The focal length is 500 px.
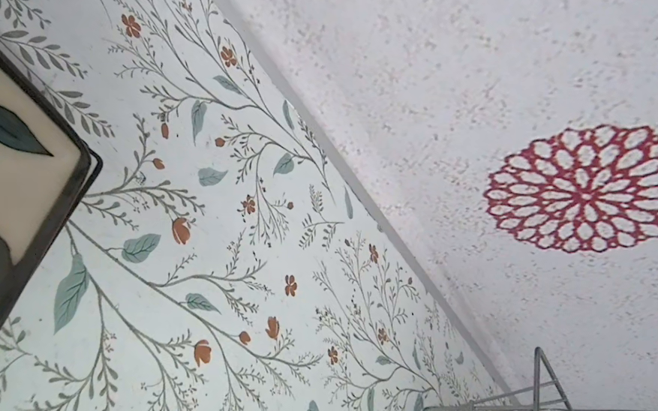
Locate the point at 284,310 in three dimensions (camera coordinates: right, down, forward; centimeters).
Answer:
(-3.8, 7.6, 38.8)

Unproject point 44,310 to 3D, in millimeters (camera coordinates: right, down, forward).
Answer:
(-142, 49, 225)

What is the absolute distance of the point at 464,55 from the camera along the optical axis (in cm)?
46.4

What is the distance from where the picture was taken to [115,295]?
10.31 inches

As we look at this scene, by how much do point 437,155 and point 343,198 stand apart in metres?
0.12

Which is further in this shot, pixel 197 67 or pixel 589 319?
pixel 589 319

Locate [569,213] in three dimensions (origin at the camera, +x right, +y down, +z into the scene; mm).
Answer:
(232, 10, 579)

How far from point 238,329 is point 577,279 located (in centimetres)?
46.0

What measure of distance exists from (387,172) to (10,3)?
404 mm

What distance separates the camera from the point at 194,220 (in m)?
0.33

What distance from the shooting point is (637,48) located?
443 mm

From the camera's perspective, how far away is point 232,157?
37.3 centimetres

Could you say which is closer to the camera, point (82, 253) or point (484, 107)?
point (82, 253)

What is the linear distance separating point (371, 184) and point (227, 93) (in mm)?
235

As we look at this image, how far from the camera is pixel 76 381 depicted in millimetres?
232

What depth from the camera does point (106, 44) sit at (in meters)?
0.29

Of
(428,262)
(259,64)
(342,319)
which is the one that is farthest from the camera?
(428,262)

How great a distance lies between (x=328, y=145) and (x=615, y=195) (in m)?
0.27

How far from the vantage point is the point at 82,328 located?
24.1cm

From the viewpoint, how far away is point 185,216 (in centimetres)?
32.0

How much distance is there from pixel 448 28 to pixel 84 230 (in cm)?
32.9

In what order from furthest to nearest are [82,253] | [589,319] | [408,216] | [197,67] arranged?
1. [589,319]
2. [408,216]
3. [197,67]
4. [82,253]

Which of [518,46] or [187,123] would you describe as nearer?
[187,123]
